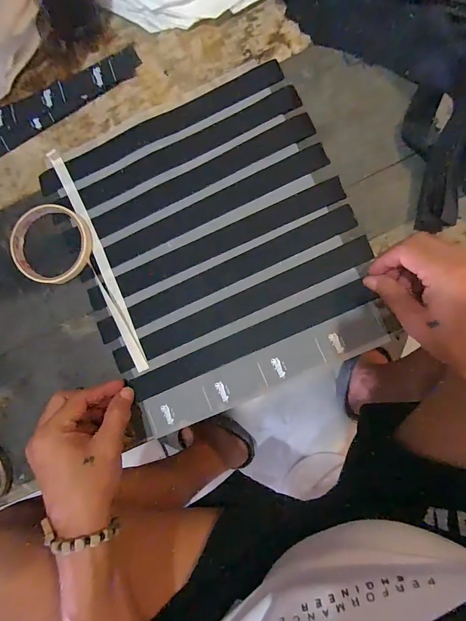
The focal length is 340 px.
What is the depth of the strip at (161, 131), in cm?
37.3
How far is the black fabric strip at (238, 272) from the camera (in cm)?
35.9
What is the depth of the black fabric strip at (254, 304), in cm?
35.7
